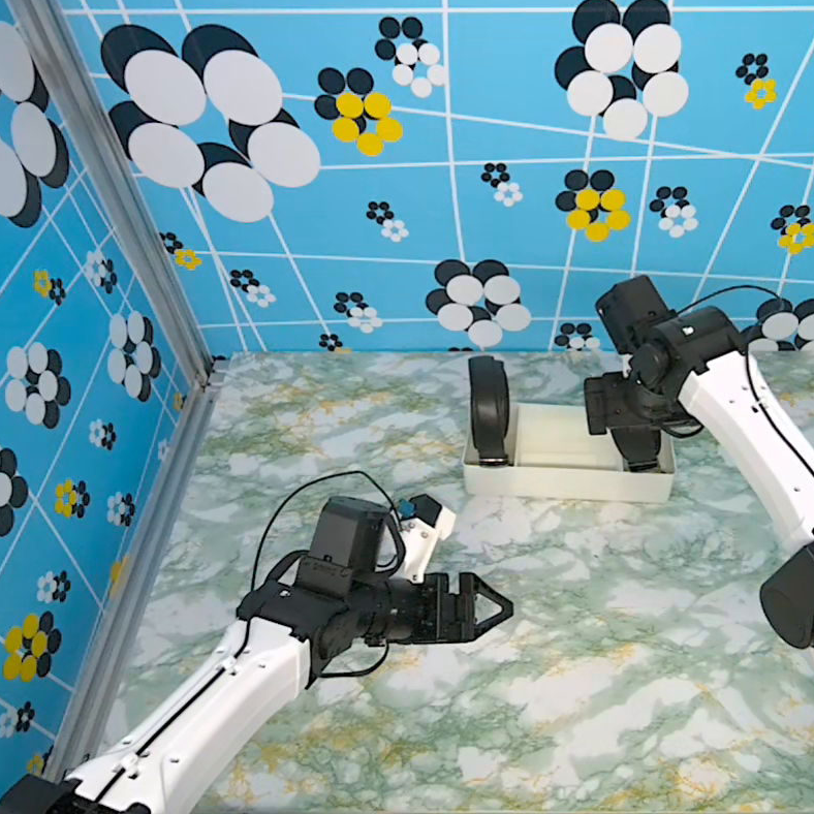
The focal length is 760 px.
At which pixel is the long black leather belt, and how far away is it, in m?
(491, 389), 0.970 m
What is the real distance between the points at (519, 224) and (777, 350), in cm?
48.7
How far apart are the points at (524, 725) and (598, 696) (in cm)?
9.4
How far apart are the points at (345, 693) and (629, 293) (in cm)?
56.2
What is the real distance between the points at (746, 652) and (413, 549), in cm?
44.2
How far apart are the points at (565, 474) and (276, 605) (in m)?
0.500
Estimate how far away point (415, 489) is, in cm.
108.6
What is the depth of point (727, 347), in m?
0.685
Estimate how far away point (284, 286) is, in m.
1.157
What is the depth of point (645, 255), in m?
1.113
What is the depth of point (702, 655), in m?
0.925
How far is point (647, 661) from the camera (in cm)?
92.2
